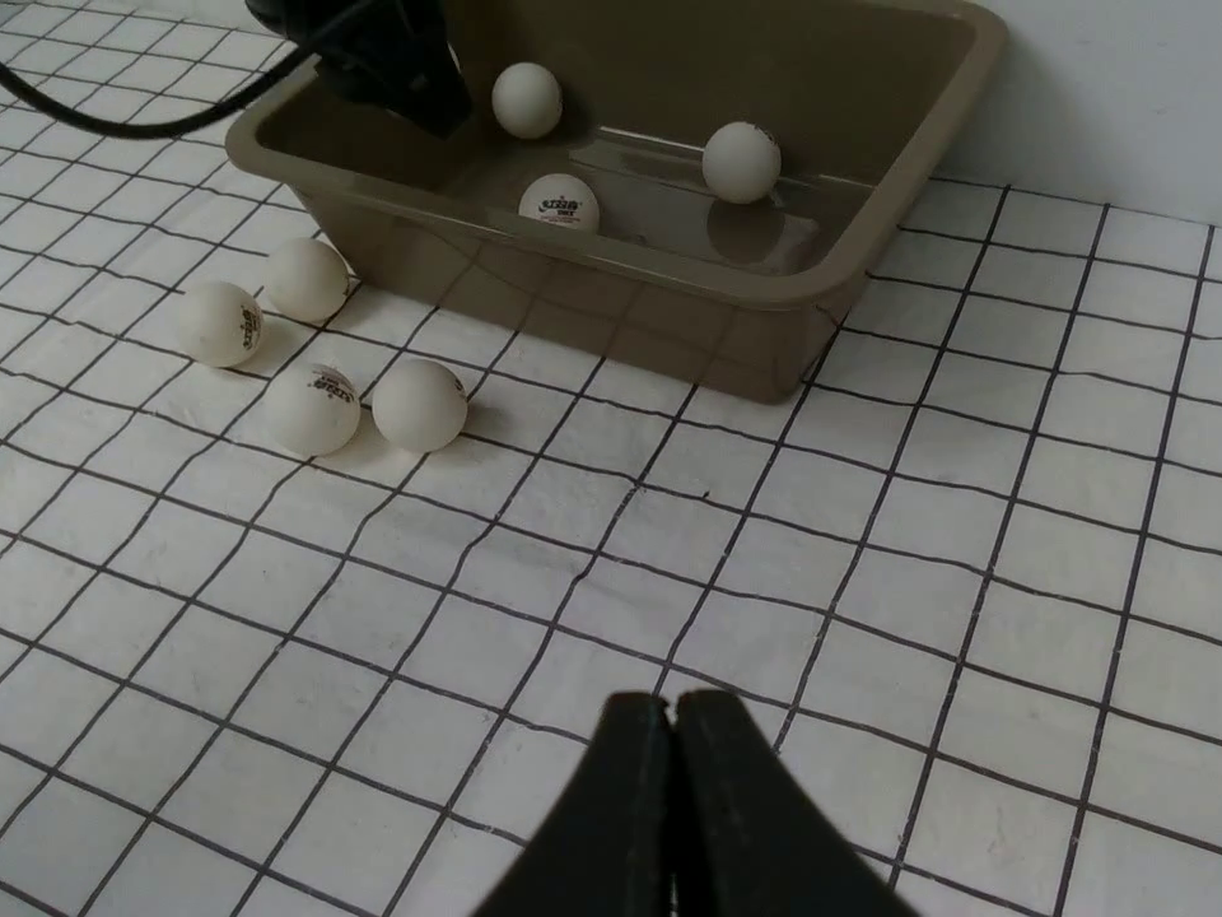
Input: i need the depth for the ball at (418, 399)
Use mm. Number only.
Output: 496
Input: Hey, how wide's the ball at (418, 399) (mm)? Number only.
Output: 40
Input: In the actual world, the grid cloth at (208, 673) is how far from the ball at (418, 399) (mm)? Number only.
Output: 139
